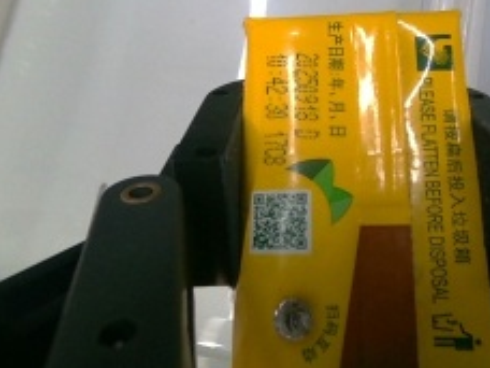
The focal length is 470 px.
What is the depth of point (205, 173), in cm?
7.9
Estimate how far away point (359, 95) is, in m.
0.091
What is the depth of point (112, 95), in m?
0.200
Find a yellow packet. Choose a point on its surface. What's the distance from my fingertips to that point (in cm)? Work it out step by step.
Where the fingertips would meet: at (334, 111), depth ≈ 10.8 cm
Yellow packet: at (362, 306), depth ≈ 8.1 cm
Forward = object depth − fingertip depth = 8.1 − 10.8 = -2.7 cm
Right of the fingertips ≈ 0.4 cm
Down from the fingertips ≈ 3.5 cm
Straight-line distance = √(forward² + right² + down²) = √((-2.7)² + 0.4² + 3.5²) = 4.4 cm
